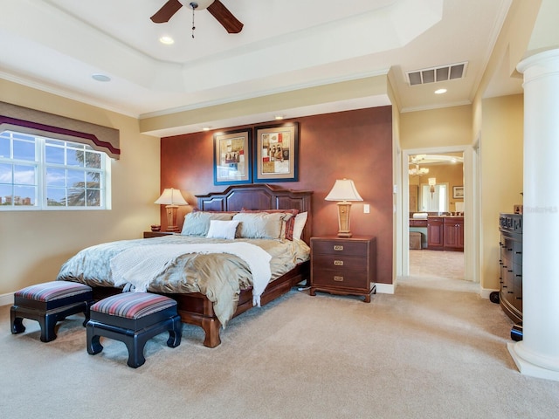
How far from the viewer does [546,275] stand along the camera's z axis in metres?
2.11

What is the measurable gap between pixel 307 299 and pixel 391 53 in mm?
2926

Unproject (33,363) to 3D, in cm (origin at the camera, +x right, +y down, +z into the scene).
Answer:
(-178, 111, 228)

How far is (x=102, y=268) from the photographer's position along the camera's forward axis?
3.08m

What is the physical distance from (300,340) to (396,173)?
10.4 feet

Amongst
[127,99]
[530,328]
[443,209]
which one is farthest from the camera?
[443,209]

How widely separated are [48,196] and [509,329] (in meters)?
5.52

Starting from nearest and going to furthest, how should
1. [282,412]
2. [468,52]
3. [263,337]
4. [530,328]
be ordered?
[282,412] < [530,328] < [263,337] < [468,52]

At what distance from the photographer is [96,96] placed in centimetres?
452

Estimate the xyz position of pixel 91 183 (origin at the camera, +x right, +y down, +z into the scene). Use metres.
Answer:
(-2.88, -0.39, 4.83)

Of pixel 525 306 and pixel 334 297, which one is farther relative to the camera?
pixel 334 297

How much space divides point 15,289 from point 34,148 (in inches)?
70.7

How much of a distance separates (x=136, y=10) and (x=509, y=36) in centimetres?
335

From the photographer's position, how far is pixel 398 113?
504 cm

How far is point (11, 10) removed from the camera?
281cm

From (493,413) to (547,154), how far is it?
5.38 feet

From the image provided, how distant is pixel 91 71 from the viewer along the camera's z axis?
12.0 feet

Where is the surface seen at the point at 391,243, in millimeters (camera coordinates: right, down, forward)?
(1493, 447, 4195)

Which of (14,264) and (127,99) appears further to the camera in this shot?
(127,99)

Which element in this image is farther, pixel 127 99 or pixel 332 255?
pixel 127 99

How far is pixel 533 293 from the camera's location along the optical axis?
7.11ft

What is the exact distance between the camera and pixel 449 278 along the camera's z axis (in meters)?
5.08

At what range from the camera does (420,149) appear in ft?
16.7
